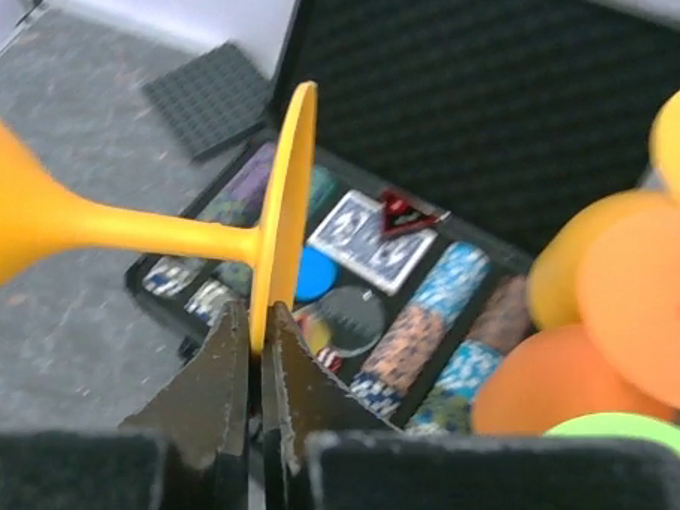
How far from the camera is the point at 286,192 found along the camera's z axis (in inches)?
5.72

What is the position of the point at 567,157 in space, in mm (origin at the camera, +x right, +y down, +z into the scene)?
(180, -79, 542)

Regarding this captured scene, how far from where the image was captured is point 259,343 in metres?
0.116

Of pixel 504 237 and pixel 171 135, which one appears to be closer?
pixel 504 237

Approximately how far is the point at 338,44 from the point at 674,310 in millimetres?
443

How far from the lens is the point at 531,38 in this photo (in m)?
0.525

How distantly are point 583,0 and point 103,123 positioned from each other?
51.7 cm

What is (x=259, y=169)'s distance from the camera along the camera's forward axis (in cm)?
60.9

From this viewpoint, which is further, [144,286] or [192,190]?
[192,190]

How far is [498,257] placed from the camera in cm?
56.3

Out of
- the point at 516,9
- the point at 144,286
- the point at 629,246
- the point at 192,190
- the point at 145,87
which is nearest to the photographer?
the point at 629,246

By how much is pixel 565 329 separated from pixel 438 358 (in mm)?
207

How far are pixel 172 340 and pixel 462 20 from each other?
0.380 m

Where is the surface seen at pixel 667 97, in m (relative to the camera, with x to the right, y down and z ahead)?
(0.236, -0.115, 0.496)

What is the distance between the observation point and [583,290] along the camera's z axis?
23.2cm

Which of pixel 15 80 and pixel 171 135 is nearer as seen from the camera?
pixel 171 135

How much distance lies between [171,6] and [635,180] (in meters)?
0.572

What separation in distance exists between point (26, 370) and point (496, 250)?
44.4cm

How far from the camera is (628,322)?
0.747 feet

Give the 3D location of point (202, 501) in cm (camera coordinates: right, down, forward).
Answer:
(-1.0, 1.7, 4.4)

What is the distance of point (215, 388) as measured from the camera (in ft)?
0.303

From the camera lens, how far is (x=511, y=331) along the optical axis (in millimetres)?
521

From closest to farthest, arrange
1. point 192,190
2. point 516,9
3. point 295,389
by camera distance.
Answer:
1. point 295,389
2. point 516,9
3. point 192,190
